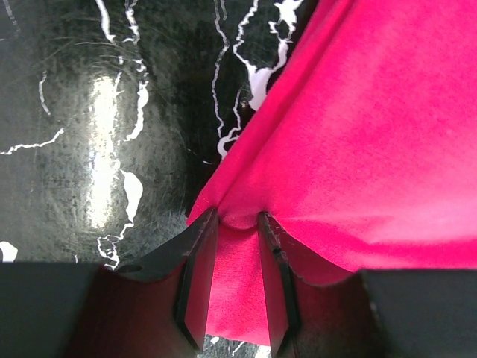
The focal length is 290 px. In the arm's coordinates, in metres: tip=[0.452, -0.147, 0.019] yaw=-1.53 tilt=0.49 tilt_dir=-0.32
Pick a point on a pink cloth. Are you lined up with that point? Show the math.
Pink cloth: at (356, 151)
Spot straight below the gripper: (235, 218)
Offset right in the image ~ 0.058 m
Offset up in the image ~ 0.036 m
Image right, in the arm's axes = (cos(yaw), sin(yaw)) = (cos(-1.53), sin(-1.53)) = (0.041, -0.999)
Image up, in the arm's axes = (-sin(yaw), cos(yaw)) = (0.999, 0.041)
Move = offset right * image right + offset up * image up = 0.058 * (0.041, -0.999) + 0.036 * (0.999, 0.041) = (0.038, -0.056) m
Goal = tip + move = (0.452, -0.147) + (0.038, -0.056) = (0.490, -0.203) m
Distance to move = sqrt(0.038**2 + (-0.056)**2) = 0.068 m
Lined up (within 0.02 m)? 0.068 >= 0.02, so no
